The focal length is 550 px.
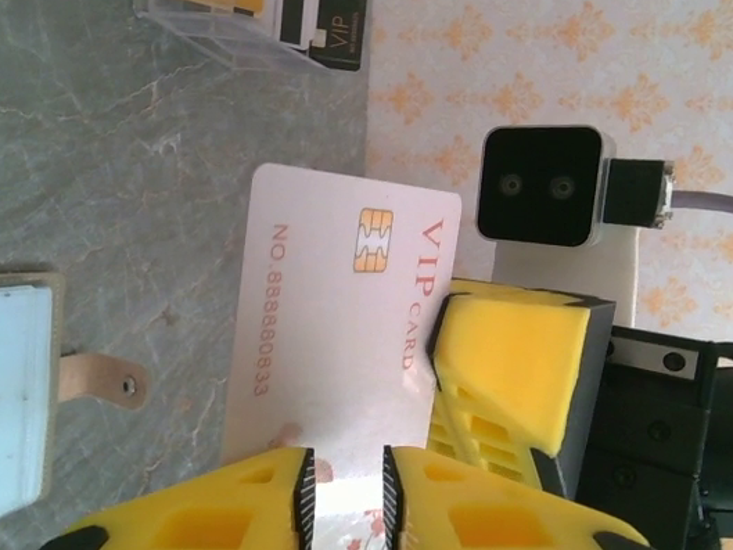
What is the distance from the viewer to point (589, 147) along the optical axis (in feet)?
0.599

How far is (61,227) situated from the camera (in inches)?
9.32

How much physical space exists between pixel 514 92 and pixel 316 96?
256 mm

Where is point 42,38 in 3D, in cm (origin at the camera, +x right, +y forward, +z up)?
(-13.3, 21.5, 9.7)

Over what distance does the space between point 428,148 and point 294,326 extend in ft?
1.951

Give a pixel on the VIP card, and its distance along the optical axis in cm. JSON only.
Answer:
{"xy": [348, 283], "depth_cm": 9.6}

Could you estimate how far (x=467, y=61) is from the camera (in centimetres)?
62.3

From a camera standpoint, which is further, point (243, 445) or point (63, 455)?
point (63, 455)

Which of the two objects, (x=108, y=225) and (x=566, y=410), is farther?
(x=108, y=225)

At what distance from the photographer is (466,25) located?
615 millimetres

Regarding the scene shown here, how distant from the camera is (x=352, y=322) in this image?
9.9cm

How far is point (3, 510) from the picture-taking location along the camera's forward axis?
8.46 inches

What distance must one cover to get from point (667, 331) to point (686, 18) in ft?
1.071

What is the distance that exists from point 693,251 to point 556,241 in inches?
19.46

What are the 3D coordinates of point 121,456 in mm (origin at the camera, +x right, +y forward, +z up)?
(-135, 294, -100)

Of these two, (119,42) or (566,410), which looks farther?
(119,42)

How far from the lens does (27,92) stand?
0.695 feet

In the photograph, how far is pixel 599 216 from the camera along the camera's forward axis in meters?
0.185
